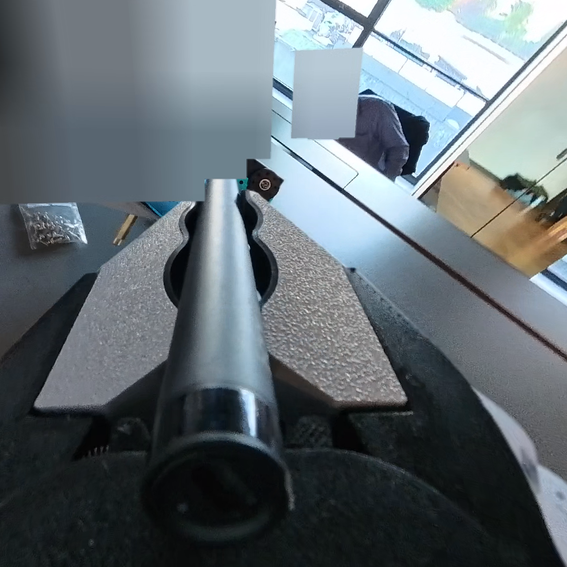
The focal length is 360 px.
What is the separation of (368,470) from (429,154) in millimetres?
3781

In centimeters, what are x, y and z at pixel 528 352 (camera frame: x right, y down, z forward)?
(28.3, 7.3, 49.5)

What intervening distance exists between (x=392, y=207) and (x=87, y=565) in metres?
0.599

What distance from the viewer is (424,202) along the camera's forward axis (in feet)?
9.634

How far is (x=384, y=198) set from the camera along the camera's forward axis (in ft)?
1.967

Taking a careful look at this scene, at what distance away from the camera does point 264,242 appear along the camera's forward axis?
10.5 cm

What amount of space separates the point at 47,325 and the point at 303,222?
14.67 inches

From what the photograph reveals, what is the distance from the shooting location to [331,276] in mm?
97

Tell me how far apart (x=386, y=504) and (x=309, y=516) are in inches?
0.42

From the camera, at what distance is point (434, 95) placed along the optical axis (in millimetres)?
3091

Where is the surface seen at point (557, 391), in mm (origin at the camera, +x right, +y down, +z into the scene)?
(294, 110, 471)

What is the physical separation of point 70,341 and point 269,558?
5.2 centimetres

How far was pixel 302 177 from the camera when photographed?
508 mm

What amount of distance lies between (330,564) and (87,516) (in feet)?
0.101

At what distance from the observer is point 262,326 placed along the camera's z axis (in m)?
0.074

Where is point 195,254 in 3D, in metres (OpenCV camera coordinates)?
(-0.023, -0.008, 0.089)

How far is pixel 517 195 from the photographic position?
8.858 feet

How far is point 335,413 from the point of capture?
69 millimetres
